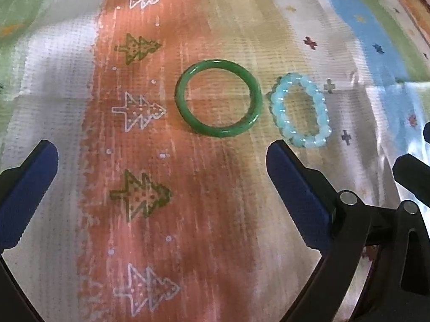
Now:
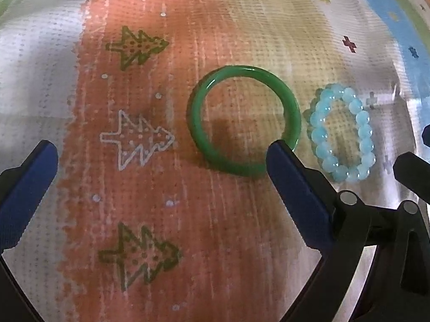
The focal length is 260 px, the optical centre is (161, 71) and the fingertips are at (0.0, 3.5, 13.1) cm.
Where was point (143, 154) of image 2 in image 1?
[143, 121]
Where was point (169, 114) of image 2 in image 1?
[162, 94]
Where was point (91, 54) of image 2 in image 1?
[104, 53]
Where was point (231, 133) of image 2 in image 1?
[208, 108]
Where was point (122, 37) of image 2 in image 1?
[126, 41]
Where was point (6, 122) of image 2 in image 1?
[39, 102]
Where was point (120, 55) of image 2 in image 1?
[125, 54]
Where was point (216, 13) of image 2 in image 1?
[197, 22]
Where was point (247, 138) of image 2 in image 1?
[220, 112]
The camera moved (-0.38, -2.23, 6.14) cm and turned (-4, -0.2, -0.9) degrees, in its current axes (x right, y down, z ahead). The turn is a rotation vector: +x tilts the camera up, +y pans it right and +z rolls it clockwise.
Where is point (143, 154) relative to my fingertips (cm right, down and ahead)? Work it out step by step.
Match in image 1: (143, 121)
Lens distortion: small
With the camera's turn undone = (143, 121) rotated by (4, 0.2, 0.9) degrees = (143, 102)
Shift in y = 102 - 154 = -52 px
Pixels from centre = 102 - 71 = 31 px
Depth = (focal length · move down - pixels from centre · move ahead) / shift = (260 · (-2.23) - 31 · 6.14) / (-52) = (-579.8 - 190.34) / (-52) = -770.14 / (-52) = 14.8 cm
Right of the camera ≈ -1.0 cm
Down from the camera ≈ 4.9 cm
Offset = (right, down, depth) - fingertips = (-1.0, 4.9, 14.8) - (0.0, 3.5, 13.1) = (-1.0, 1.4, 1.7) cm
Is that point where the fingertips would close? no
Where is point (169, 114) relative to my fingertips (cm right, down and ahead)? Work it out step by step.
Match in image 1: (162, 94)
Lens distortion: small
With the camera's turn undone = (162, 94) rotated by (4, 0.2, 0.9) degrees = (163, 76)
Shift in y = 76 - 114 = -38 px
Pixels from centre = 76 - 71 = 5 px
Depth = (focal length · move down - pixels from centre · move ahead) / shift = (260 · (-2.23) - 5 · 6.14) / (-38) = (-579.8 - 30.7) / (-38) = -610.5 / (-38) = 16.1 cm
Right of the camera = (x - centre x) · depth / focal length = (169 - 161) · 16.1 / 260 = 0.5 cm
Down from the camera = (y - centre y) · depth / focal length = (114 - 71) · 16.1 / 260 = 2.7 cm
Offset = (right, down, depth) - fingertips = (0.5, 2.7, 16.1) - (0.0, 3.5, 13.1) = (0.5, -0.8, 3.0) cm
Is that point where the fingertips would close? no
